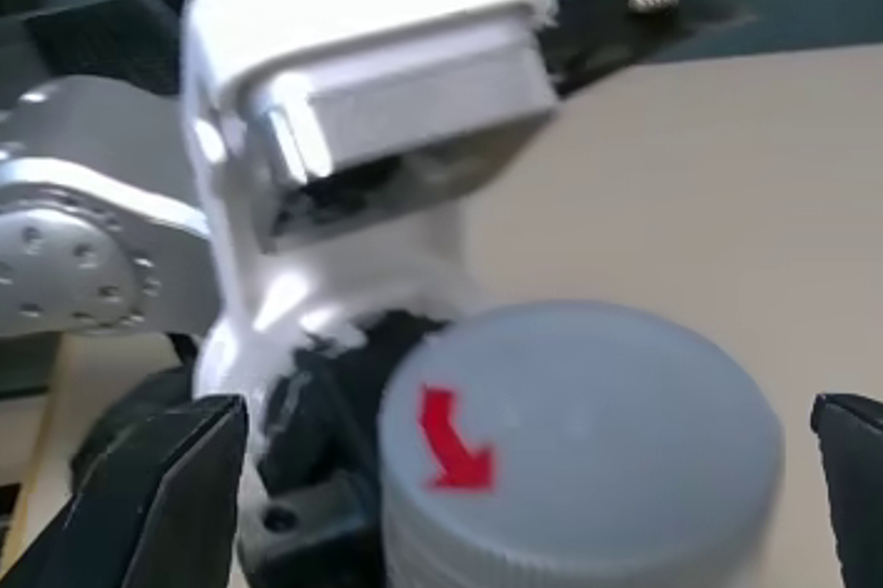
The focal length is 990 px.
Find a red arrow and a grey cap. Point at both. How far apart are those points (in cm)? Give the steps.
Red arrow: pixel (462, 467), depth ~ 12.0 cm
Grey cap: pixel (579, 454), depth ~ 12.0 cm
Gap across the image ~ 1.4 cm
Depth gap = 12.0 - 12.0 = 0.0 cm
Straight-line distance = sqrt(gap across the image**2 + depth gap**2) = sqrt(1.4**2 + 0.0**2) = 1.4 cm
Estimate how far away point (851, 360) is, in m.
0.43
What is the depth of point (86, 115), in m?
0.24
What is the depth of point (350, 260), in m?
0.19
